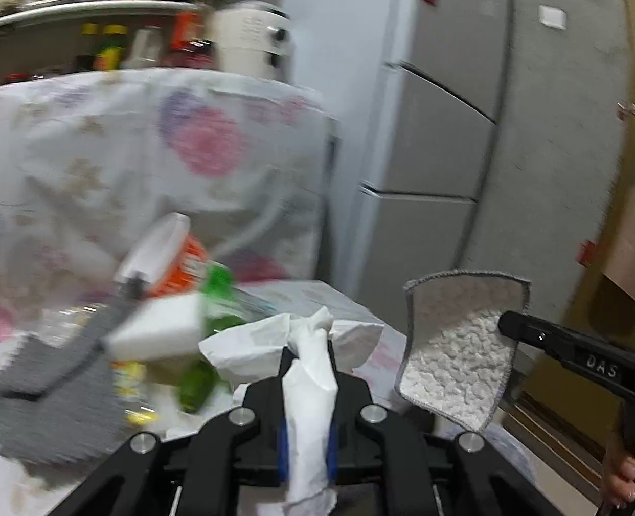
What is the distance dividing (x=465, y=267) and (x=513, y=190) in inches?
13.34

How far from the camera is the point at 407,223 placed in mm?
718

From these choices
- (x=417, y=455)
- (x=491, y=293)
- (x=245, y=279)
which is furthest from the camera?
(x=245, y=279)

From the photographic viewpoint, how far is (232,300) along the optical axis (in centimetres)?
36.8

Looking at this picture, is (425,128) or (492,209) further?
(492,209)

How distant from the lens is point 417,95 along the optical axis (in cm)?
55.7

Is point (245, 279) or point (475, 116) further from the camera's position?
point (475, 116)

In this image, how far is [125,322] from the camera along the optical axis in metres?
0.250

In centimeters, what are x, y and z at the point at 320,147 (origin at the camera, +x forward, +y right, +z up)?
(53.0, 0.7, 19.5)

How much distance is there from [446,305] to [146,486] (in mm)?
227

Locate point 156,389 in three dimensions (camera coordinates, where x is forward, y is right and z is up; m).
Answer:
(0.272, -0.165, -0.133)

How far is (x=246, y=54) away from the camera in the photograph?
2.083ft

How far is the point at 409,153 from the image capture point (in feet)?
2.023

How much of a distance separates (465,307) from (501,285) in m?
0.034

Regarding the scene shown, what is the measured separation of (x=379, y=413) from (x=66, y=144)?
1.464 ft

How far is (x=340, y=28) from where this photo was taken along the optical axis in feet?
1.971

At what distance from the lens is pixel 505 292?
0.649 ft

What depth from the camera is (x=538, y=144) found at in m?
0.782

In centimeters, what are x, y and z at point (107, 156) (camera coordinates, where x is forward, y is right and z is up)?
(33.7, -27.8, 14.2)

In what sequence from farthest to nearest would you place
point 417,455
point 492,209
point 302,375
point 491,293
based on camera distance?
1. point 492,209
2. point 491,293
3. point 302,375
4. point 417,455

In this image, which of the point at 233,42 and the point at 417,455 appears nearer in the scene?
the point at 417,455

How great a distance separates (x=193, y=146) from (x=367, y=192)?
360mm

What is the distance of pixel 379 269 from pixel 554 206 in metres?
0.638
